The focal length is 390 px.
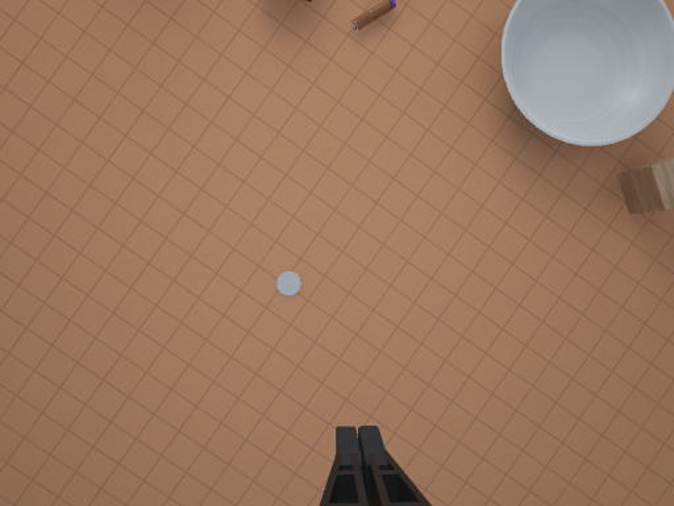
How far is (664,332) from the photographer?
1.300 ft

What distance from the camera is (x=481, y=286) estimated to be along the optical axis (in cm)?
38.9

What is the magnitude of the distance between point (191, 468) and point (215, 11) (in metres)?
0.440

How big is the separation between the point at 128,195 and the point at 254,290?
0.150 m

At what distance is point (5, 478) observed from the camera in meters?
0.375

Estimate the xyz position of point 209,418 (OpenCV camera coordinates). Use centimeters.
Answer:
(-12.3, 16.0, 38.1)

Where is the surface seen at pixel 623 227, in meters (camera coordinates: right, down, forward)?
(0.286, -0.026, 0.393)

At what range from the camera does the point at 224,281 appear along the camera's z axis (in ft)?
1.247

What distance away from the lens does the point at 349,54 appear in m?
0.382

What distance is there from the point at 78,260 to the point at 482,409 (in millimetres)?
418

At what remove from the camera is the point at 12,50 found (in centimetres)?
37.1

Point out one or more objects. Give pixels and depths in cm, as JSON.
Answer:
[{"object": "coin", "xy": [288, 282], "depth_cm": 38.0}, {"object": "battery", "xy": [373, 13], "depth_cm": 37.2}, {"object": "cube", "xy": [649, 186], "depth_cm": 36.0}, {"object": "bowl", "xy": [589, 66], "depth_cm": 38.6}]

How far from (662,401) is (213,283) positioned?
0.463m

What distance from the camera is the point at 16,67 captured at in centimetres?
37.1

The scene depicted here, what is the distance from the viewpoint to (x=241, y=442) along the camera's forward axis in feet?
1.255
